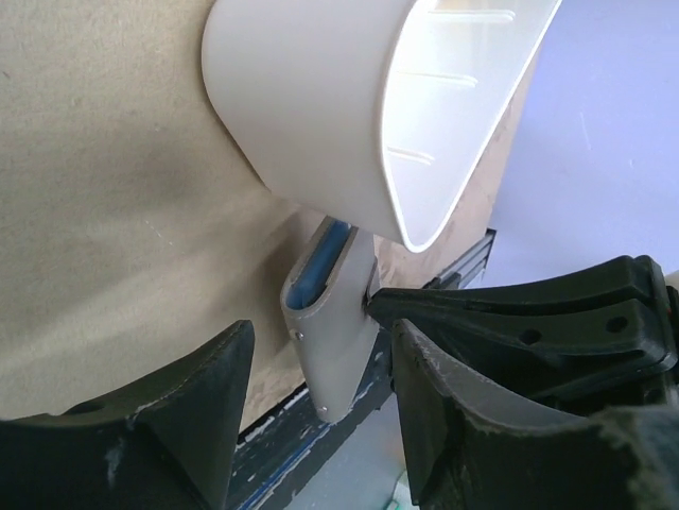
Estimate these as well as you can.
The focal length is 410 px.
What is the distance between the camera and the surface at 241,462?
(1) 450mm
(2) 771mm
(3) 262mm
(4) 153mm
3
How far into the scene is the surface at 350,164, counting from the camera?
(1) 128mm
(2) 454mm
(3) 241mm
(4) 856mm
1
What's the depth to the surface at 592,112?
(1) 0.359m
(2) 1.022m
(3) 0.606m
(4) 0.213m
3
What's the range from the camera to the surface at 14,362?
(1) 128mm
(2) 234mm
1
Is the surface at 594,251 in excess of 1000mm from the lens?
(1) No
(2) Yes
1
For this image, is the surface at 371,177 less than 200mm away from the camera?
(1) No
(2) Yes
2
